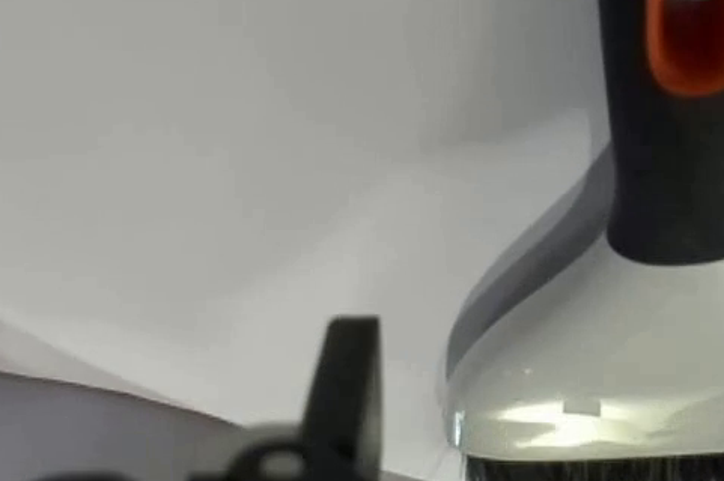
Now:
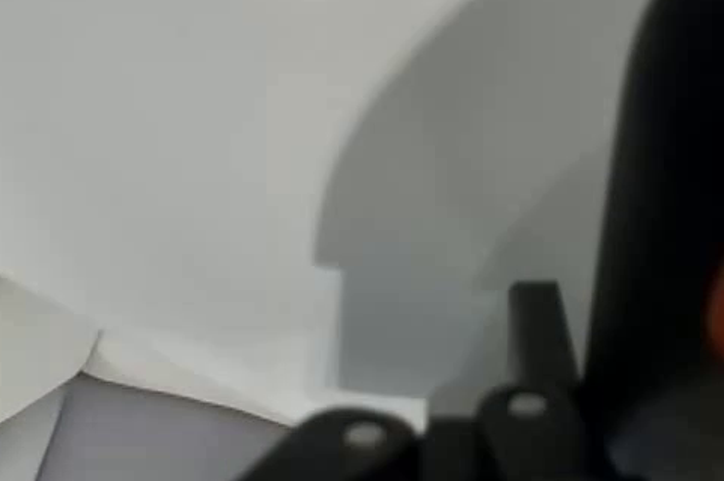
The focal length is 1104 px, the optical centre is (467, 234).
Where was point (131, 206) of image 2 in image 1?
[118, 261]
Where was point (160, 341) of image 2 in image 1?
[126, 368]
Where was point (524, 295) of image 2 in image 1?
on the gripper
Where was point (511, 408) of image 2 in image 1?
on the gripper
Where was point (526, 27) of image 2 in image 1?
[470, 130]
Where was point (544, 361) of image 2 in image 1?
on the gripper
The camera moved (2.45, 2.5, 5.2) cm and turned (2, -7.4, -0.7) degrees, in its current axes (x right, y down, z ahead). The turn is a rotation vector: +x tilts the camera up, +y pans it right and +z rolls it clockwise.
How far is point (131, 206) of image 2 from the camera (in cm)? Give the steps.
Same point in image 1: (118, 261)
Lens distortion: small
Corrected for the turn = (118, 261) rotated by (-2, 7.4, 0.7) degrees = (269, 295)
Shift in x = 269 − 131 = 138 px
Pixels from centre = 269 − 467 = -198 px
Depth = (focal length × move right − pixels from centre × move ahead) ÷ shift = (1104 × 2.45 − (-198) × 5.2) ÷ 138 = (2704.8 − (-1029.6)) ÷ 138 = 3734.4 ÷ 138 = 27.1 cm
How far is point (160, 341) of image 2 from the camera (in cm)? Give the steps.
Same point in image 1: (126, 368)
Lens distortion: small
Corrected for the turn = (126, 368) rotated by (-2, 7.4, 0.7) degrees = (274, 399)
Shift in x = 274 − 160 = 114 px
Pixels from centre = 274 − 467 = -193 px
Depth = (focal length × move right − pixels from centre × move ahead) ÷ shift = (1104 × 2.45 − (-193) × 5.2) ÷ 114 = (2704.8 − (-1003.6)) ÷ 114 = 3708.4 ÷ 114 = 32.5 cm
